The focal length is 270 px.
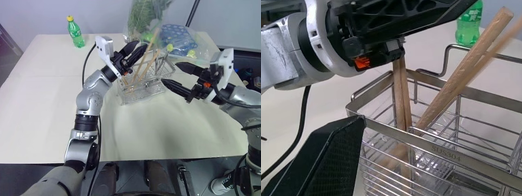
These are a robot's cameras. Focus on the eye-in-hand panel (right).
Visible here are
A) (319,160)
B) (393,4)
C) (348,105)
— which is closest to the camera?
(319,160)

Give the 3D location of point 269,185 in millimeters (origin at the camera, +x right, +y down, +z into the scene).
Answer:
(-28, 20, 64)

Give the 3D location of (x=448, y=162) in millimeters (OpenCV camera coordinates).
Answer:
(39, 44, 179)

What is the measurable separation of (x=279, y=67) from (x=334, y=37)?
0.213 feet

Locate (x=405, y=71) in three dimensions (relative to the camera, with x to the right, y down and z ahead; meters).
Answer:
(0.014, -0.025, 0.256)

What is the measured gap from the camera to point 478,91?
0.725ft

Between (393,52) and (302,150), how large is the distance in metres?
0.140

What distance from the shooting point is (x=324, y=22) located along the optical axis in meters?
0.196

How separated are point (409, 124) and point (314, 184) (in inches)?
8.25

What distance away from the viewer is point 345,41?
0.605 feet

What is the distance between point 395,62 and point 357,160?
15.6 centimetres

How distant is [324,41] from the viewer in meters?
0.196

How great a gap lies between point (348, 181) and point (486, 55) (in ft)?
0.360

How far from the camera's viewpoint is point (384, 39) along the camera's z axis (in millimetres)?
174

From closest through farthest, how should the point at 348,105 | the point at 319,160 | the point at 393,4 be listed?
the point at 319,160
the point at 393,4
the point at 348,105

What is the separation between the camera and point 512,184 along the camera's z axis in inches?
6.07

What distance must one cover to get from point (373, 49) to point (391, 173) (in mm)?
120

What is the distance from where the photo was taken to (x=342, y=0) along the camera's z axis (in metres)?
0.184

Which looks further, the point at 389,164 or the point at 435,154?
the point at 389,164

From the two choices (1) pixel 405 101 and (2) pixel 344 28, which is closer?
(2) pixel 344 28

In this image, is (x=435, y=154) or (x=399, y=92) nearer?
(x=435, y=154)

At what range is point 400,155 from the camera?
0.778ft

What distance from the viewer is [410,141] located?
0.188 metres
